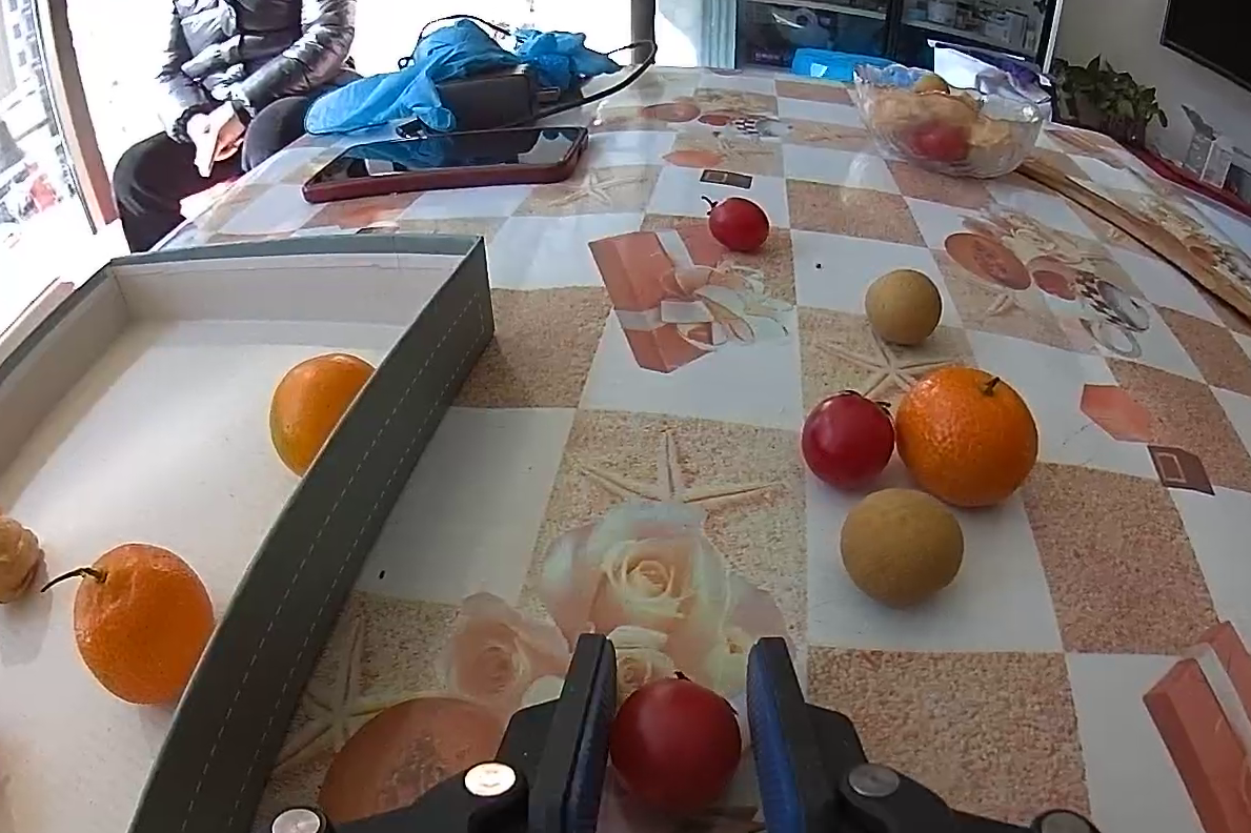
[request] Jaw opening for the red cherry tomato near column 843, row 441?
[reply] 2.3 centimetres
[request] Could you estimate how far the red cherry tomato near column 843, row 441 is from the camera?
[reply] 15.1 centimetres
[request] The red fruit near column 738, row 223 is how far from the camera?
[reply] 23.3 centimetres
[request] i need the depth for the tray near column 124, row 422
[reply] 17.2 centimetres
